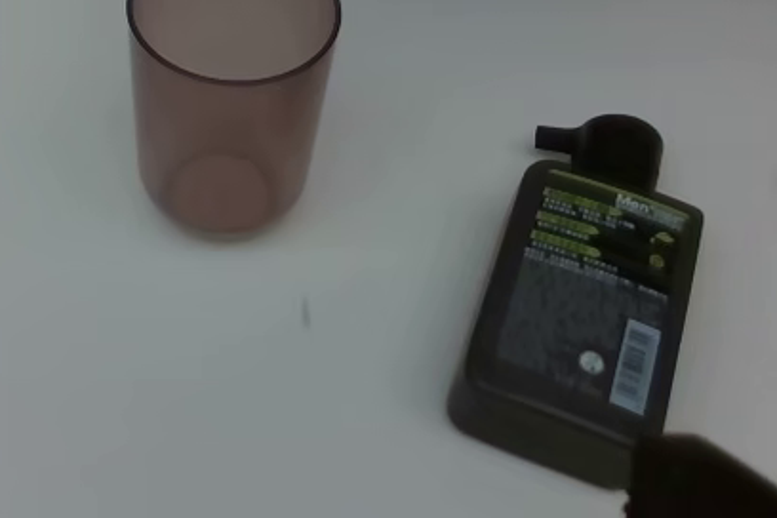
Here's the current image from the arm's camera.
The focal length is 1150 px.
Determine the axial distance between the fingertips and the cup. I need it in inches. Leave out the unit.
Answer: 9.3
